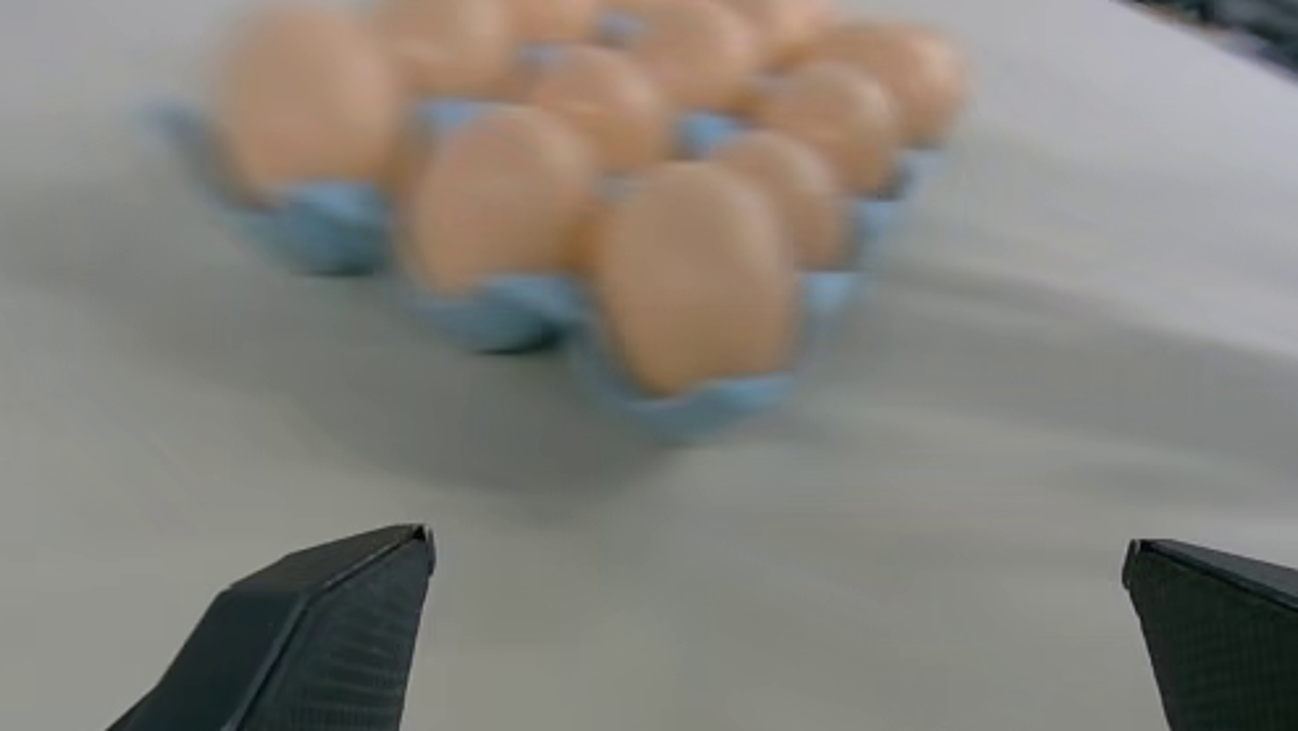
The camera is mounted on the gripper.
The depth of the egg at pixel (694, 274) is 19cm.
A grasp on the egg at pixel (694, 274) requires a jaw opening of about 4cm.
